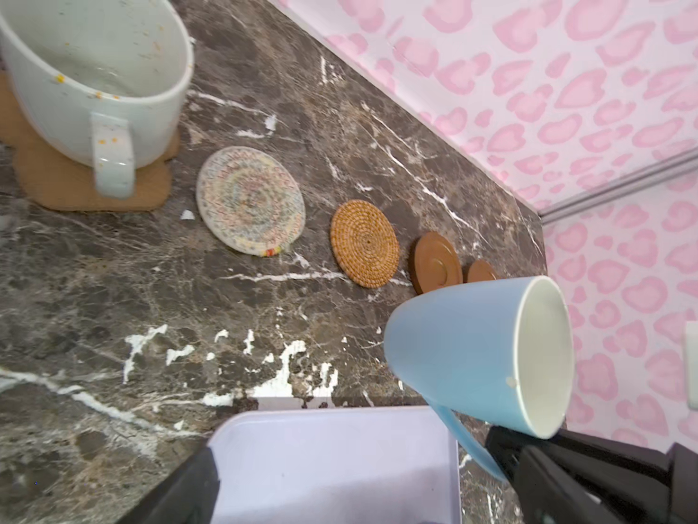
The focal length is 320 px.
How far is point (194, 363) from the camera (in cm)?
25.9
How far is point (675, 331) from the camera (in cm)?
61.1
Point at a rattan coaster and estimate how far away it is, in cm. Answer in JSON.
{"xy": [366, 242], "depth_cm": 39.7}
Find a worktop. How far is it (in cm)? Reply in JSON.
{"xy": [69, 319], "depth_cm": 21.7}
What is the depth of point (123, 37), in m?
0.223
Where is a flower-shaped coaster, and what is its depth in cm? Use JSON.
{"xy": [58, 183], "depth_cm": 22.3}
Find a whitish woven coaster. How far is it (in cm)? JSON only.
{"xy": [249, 200], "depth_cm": 31.0}
